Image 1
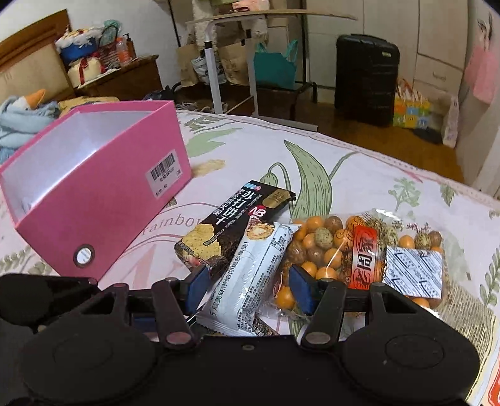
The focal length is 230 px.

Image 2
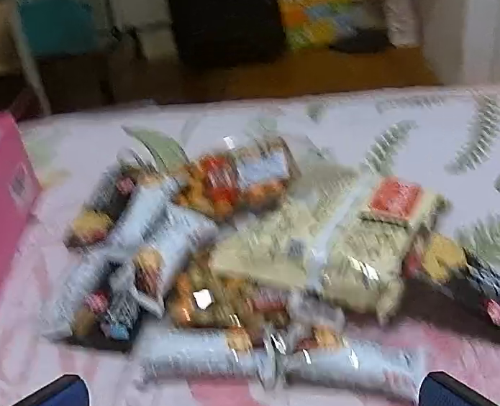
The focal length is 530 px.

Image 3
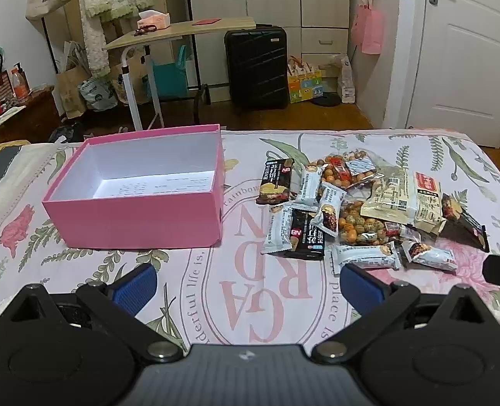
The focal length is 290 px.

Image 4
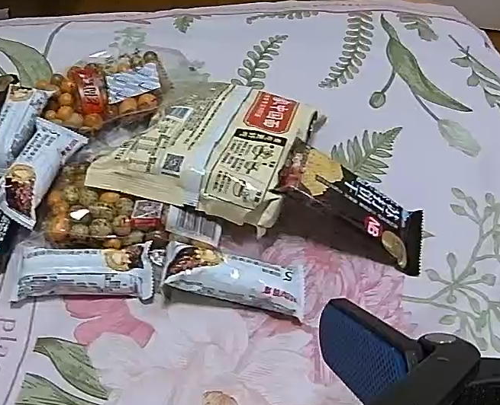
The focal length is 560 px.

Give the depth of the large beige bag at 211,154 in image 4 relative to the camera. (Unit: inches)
16.4
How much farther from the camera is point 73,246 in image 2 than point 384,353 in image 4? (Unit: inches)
15.9
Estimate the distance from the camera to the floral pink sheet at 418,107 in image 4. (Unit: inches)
21.9
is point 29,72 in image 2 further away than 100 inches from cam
No
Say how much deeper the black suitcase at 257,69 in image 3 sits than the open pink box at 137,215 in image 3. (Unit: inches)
47.5
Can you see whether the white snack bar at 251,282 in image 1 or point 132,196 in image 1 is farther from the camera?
point 132,196 in image 1
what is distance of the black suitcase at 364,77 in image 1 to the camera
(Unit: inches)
42.1
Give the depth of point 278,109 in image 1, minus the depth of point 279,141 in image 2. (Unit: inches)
31.8
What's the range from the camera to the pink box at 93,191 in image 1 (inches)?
6.9
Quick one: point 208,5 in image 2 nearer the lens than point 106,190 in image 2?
No
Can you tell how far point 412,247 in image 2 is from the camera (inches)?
15.0
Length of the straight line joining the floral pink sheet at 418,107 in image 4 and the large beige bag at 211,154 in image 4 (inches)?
9.9
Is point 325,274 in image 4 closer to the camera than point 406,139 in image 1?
Yes
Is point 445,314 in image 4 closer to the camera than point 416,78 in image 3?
Yes
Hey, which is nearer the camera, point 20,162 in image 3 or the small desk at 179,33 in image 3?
point 20,162 in image 3
